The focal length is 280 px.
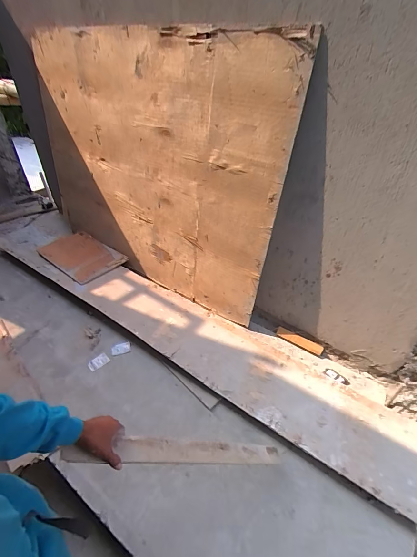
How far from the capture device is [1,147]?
1.974 m

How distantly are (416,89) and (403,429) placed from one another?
1111 millimetres

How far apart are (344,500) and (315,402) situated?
0.309 meters

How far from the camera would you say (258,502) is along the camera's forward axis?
92.8 centimetres

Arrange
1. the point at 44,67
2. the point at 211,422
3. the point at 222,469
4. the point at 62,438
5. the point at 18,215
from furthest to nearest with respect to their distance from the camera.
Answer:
the point at 18,215
the point at 44,67
the point at 211,422
the point at 222,469
the point at 62,438

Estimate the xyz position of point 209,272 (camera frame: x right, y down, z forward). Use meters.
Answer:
(0.004, -0.030, 1.415)

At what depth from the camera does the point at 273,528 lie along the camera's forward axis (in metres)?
0.881

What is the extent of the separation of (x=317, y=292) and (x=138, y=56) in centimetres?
119.8

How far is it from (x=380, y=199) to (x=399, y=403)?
2.718 feet

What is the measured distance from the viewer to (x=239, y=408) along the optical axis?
1.109 meters

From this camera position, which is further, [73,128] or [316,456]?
[73,128]

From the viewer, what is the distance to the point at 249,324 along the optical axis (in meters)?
1.456

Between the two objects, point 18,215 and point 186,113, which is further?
point 18,215

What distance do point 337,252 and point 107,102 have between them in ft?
3.887

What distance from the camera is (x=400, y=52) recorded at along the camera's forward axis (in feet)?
2.377

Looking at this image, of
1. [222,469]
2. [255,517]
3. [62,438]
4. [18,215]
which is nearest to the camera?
[62,438]

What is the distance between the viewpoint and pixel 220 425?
110.4cm

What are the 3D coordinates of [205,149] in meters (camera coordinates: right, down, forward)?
(-0.010, -0.518, 1.127)

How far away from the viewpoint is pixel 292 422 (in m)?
1.061

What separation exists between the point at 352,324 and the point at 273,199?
63.8cm

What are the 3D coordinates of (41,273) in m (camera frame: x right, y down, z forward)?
(-0.929, -0.028, 1.563)

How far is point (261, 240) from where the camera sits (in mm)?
1168

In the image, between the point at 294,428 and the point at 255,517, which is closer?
the point at 255,517
